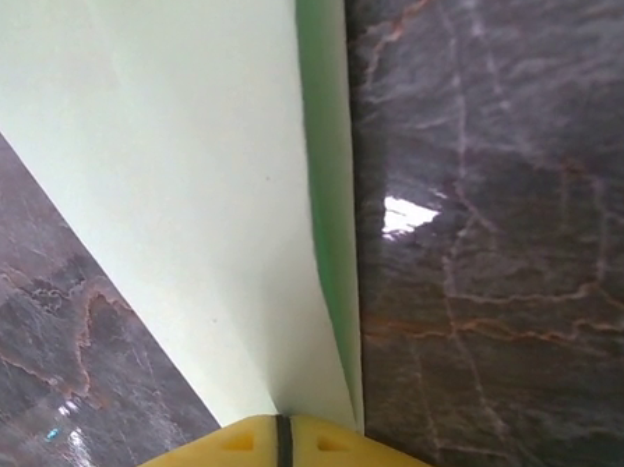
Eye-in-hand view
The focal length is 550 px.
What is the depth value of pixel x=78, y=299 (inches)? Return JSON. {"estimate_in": 4.9}
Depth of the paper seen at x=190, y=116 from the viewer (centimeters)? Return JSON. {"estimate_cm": 7.6}
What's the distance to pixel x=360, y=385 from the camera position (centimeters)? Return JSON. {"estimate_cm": 7.8}
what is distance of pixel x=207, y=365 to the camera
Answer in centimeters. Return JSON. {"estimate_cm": 10.0}
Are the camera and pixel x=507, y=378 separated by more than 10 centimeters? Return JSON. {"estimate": false}
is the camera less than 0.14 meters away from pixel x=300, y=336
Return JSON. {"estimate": true}
